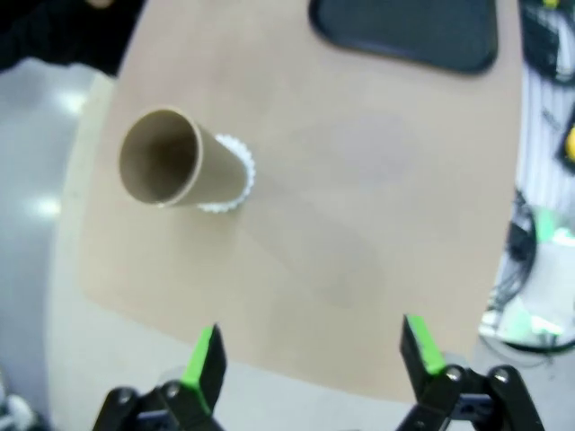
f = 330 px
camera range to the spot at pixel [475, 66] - 34.6cm
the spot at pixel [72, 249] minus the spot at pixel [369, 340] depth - 108.4cm
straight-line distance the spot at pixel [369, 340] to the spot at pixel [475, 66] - 38.1cm
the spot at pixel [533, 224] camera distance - 44.6cm
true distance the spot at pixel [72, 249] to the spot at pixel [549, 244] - 188.2cm
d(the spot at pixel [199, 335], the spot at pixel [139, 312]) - 10.0cm
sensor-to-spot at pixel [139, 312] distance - 43.8cm
